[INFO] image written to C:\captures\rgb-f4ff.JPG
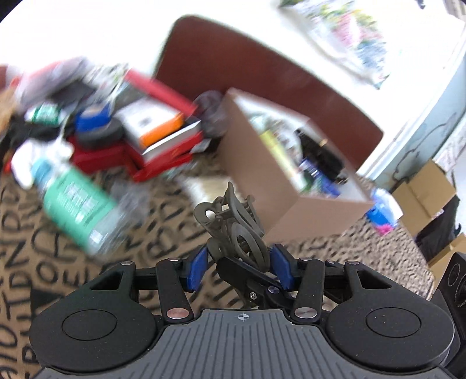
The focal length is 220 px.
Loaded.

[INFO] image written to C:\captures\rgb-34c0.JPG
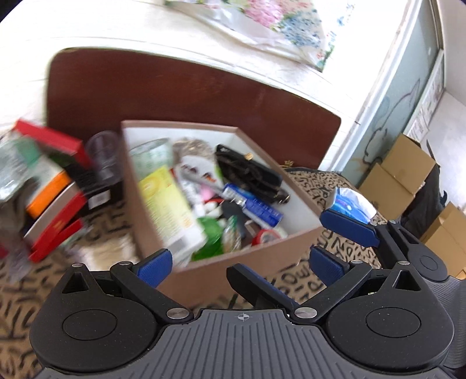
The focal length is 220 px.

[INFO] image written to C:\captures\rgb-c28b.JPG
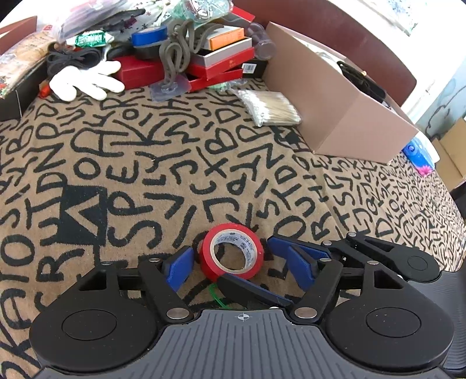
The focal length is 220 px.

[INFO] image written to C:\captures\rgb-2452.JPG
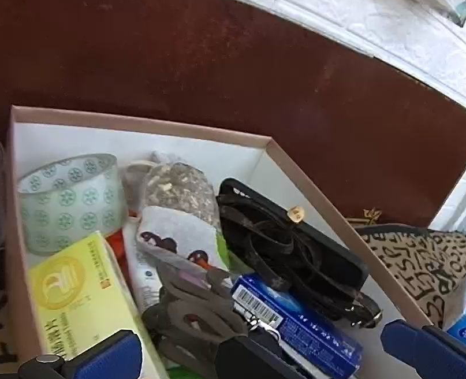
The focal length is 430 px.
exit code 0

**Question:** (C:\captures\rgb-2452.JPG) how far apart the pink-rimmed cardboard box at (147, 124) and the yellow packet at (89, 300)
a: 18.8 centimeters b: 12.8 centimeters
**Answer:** a: 18.8 centimeters

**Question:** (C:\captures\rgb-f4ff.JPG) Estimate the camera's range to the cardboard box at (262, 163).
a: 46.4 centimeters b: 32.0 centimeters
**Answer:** b: 32.0 centimeters

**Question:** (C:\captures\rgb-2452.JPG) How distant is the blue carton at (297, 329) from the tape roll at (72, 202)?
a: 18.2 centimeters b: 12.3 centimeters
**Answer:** a: 18.2 centimeters

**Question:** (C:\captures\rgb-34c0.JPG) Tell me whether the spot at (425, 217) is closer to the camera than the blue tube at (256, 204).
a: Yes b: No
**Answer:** b: No

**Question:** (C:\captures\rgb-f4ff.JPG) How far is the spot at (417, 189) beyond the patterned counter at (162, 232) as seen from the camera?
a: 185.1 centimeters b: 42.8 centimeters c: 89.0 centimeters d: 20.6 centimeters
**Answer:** c: 89.0 centimeters

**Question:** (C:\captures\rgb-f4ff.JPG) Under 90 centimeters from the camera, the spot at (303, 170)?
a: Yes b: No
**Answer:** a: Yes

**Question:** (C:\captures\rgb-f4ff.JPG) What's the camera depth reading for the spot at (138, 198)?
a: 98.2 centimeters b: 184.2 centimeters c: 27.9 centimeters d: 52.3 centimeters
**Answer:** c: 27.9 centimeters

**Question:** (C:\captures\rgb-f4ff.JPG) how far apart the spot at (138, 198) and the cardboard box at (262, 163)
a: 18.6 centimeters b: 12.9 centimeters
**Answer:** a: 18.6 centimeters

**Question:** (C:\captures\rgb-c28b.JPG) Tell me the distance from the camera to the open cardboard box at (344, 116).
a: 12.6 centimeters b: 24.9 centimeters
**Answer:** b: 24.9 centimeters

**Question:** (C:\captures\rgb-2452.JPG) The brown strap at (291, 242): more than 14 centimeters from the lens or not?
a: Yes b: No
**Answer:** a: Yes

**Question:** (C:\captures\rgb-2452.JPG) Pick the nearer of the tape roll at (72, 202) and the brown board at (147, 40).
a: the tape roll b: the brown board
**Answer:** a: the tape roll

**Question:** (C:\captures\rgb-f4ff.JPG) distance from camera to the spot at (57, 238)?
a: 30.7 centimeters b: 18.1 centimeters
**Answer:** b: 18.1 centimeters

